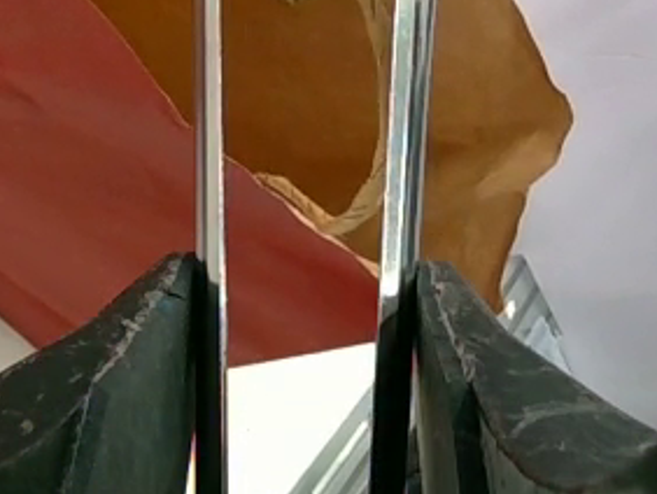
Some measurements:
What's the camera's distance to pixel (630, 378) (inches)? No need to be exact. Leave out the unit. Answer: 35
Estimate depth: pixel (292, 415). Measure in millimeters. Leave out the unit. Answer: 605
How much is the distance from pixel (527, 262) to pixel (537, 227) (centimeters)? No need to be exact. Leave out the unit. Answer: 4
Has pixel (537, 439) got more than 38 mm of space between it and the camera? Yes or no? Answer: yes
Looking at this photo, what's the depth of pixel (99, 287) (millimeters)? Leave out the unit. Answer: 386
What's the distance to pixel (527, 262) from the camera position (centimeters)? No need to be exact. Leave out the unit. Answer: 86
